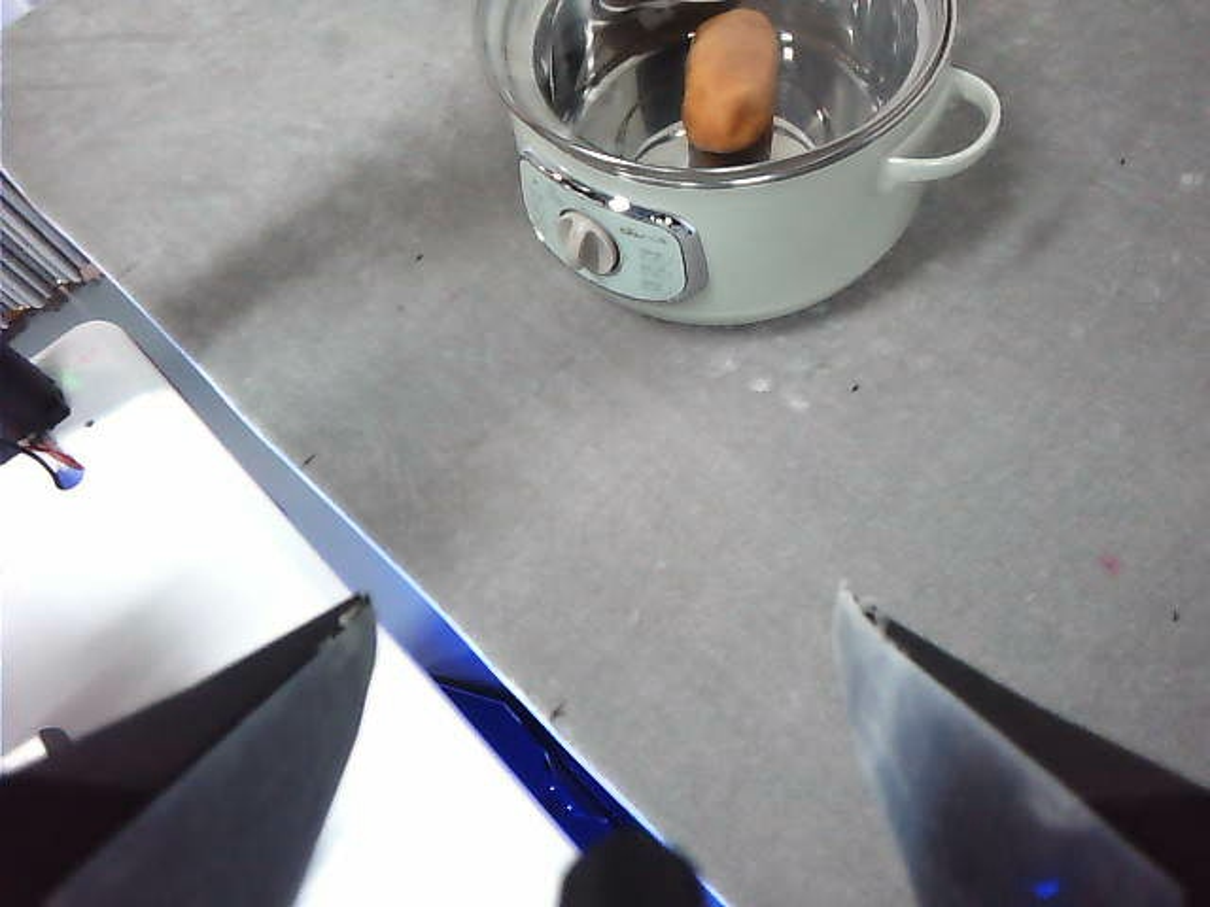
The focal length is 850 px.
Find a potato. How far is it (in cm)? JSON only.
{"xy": [732, 78], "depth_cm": 47.3}
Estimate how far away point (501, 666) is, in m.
0.448
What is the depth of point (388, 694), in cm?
45.4
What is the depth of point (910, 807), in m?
0.109
